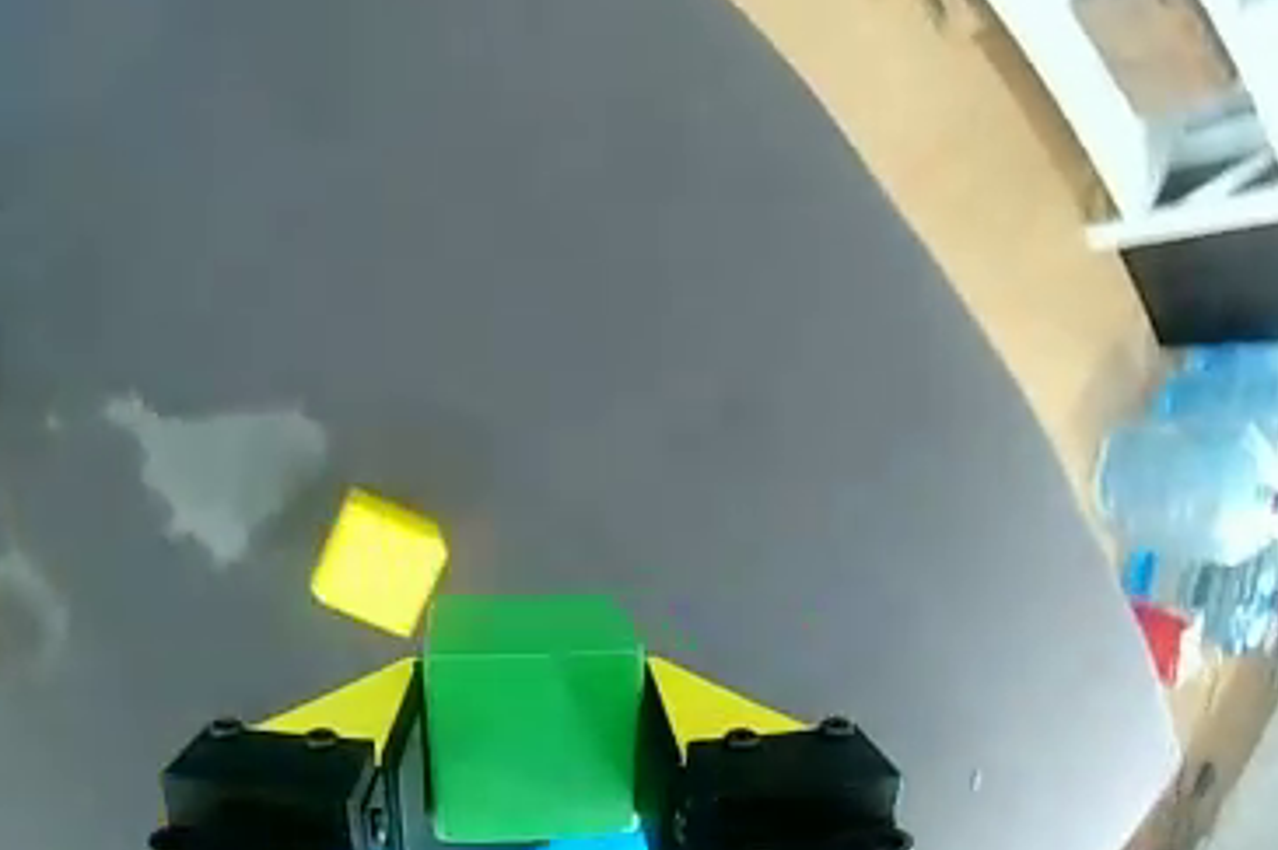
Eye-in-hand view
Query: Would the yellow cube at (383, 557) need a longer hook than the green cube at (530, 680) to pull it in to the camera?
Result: Yes.
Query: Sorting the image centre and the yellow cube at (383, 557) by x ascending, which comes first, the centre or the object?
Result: The object.
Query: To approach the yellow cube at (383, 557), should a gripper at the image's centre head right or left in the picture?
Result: Left.
